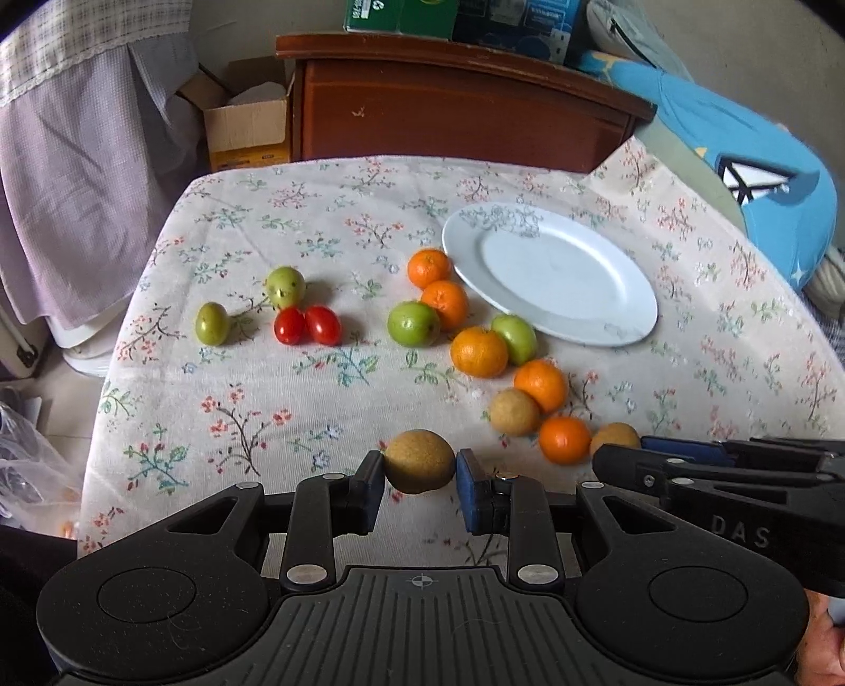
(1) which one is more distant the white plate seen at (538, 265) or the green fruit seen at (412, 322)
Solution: The white plate
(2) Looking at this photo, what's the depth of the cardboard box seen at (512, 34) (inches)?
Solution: Around 18.8 inches
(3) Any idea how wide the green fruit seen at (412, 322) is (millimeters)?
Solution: Around 32 millimeters
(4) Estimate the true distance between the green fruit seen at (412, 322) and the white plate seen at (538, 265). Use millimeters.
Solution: Around 161 millimeters
